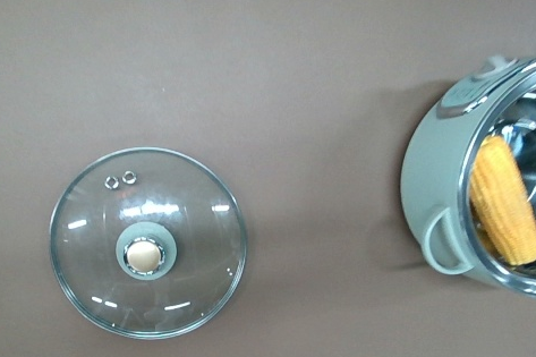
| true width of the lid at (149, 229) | 23.9 centimeters |
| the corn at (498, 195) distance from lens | 47.2 centimeters |
